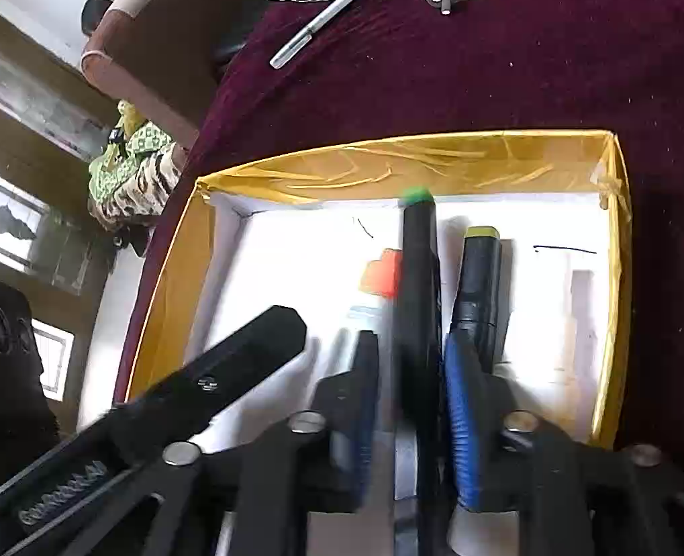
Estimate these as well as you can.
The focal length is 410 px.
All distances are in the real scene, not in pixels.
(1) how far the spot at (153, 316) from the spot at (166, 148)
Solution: ~145.6 centimeters
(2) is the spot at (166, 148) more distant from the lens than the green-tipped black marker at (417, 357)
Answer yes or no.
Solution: yes
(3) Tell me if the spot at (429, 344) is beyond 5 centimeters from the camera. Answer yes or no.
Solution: yes
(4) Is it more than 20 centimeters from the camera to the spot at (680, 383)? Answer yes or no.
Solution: no
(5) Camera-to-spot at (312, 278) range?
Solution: ~20.3 centimeters
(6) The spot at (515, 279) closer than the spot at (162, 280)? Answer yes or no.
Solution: yes
